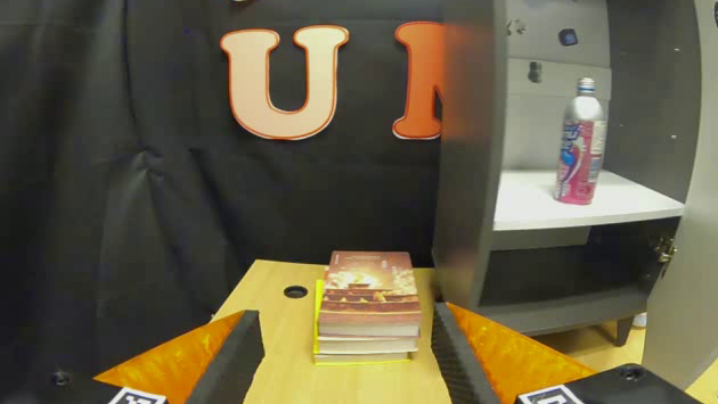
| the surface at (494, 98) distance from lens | 37.3 cm. |
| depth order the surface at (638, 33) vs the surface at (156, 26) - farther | The surface at (156, 26). |
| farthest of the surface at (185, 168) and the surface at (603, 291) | The surface at (185, 168). |
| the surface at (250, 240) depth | 103.4 cm. |
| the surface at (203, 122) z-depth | 92.0 cm. |
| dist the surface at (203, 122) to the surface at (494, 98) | 81.0 cm. |
